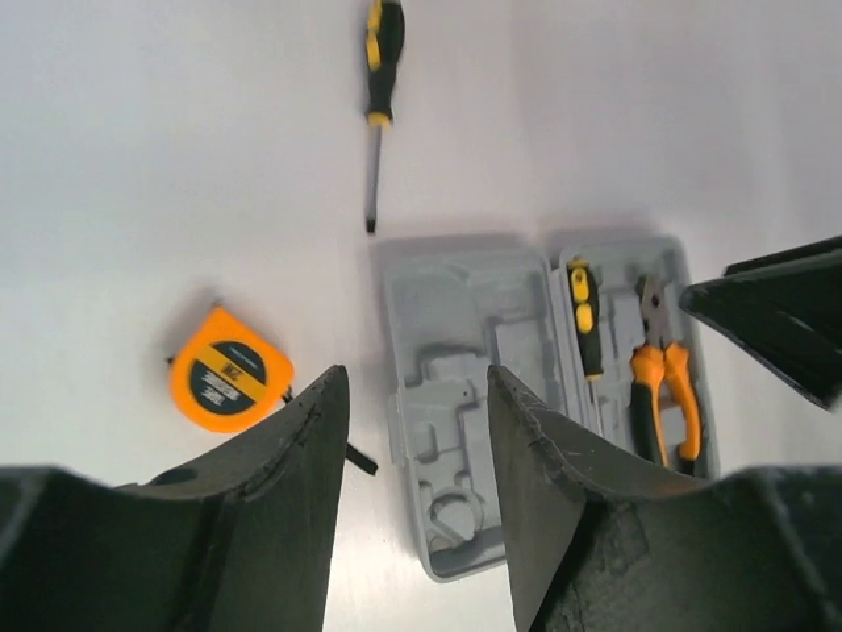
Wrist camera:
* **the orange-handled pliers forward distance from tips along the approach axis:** 14.0 centimeters
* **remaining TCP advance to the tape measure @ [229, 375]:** 7.3 centimeters
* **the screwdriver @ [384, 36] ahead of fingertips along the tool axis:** 26.6 centimeters
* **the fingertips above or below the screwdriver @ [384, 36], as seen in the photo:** below
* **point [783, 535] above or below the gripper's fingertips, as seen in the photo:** below
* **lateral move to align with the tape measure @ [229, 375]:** left by 10.4 centimeters
